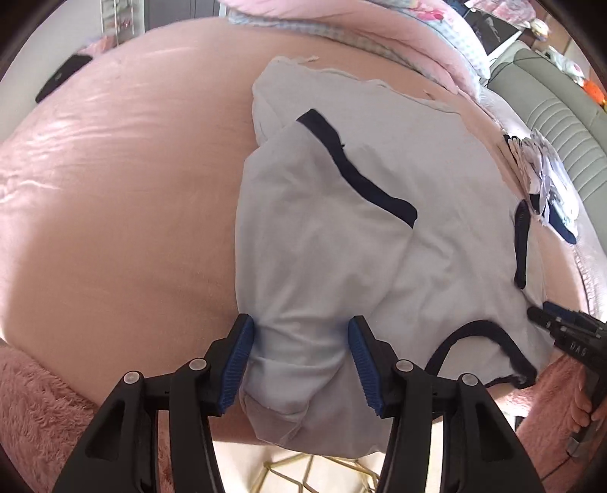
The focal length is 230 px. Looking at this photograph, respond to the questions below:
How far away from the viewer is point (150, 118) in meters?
0.170

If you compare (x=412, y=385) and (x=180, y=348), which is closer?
(x=412, y=385)

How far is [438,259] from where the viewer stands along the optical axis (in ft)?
0.454

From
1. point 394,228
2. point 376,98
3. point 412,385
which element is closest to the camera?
point 412,385

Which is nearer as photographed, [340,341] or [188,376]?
[188,376]

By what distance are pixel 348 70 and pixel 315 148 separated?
0.344 metres

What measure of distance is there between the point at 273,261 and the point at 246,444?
93 millimetres

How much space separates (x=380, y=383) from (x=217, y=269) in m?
0.095

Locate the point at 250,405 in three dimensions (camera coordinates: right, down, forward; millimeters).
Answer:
(-23, 68, 90)

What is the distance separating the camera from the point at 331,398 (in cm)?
9.8

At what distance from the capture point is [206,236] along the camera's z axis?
12.5cm

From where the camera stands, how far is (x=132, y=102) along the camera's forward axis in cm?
18.3

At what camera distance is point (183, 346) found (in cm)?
9.7

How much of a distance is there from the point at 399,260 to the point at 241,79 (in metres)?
0.285

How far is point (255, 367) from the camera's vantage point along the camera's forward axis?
0.098 metres

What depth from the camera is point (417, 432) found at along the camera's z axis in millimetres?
43

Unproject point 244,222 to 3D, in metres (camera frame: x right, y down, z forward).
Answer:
(-0.029, -0.019, 0.118)

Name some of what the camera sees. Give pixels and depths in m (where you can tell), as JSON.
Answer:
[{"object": "navy cuff", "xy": [357, 175], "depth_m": 0.140}, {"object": "ribbed grey-green cushion", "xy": [562, 125]}, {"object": "pink bed", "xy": [133, 209], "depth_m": 0.124}, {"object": "pale grey T-shirt", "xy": [342, 247], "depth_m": 0.122}, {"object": "fluffy pink cover", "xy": [38, 417]}]
